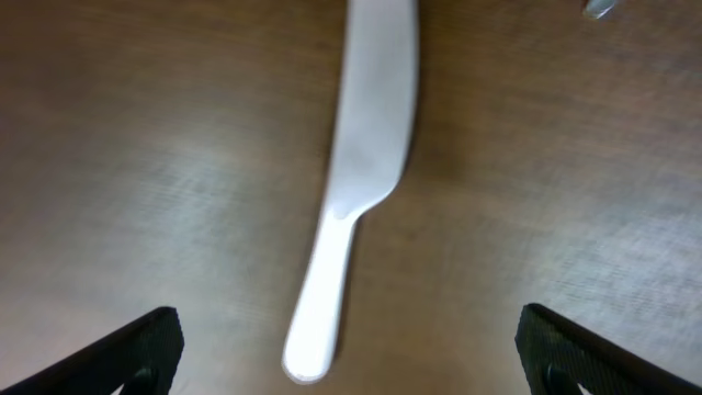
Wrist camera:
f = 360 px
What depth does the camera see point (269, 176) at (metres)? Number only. 0.123
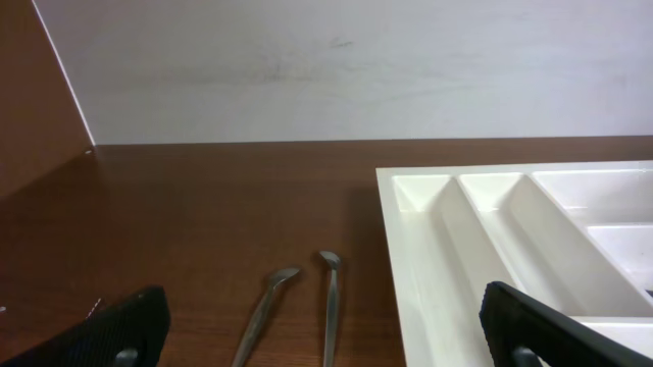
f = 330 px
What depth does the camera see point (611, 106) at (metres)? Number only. 0.560
